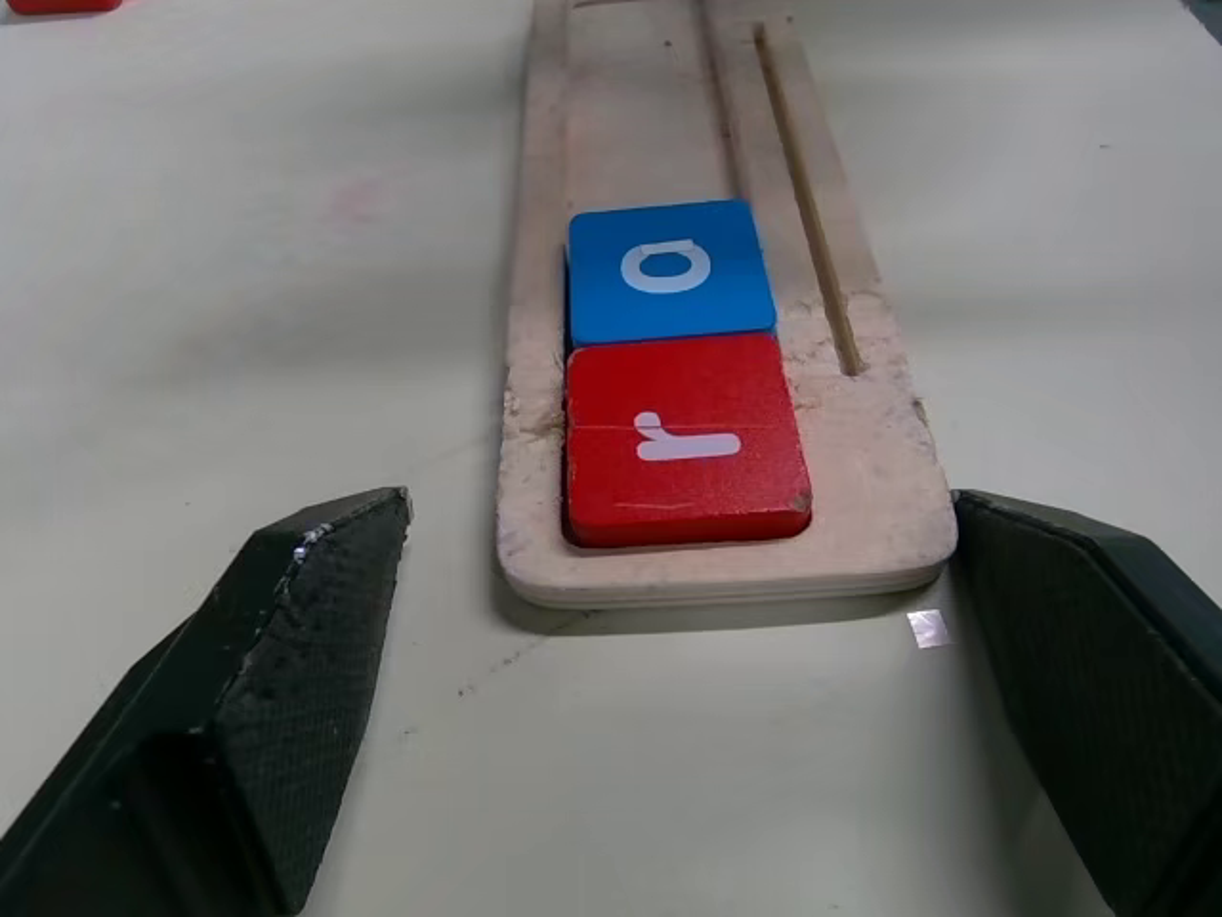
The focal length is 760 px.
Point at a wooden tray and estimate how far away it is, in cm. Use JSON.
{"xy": [659, 100], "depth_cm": 16.2}
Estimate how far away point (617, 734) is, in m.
0.094
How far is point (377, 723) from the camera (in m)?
0.096
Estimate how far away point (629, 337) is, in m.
0.112
